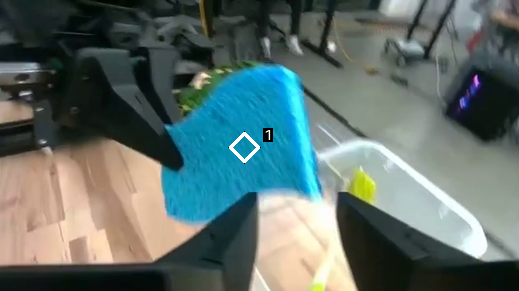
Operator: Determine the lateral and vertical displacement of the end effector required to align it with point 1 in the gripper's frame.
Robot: left by 27 millimetres / up by 7 millimetres
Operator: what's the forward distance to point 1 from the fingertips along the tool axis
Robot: roughly 44 millimetres
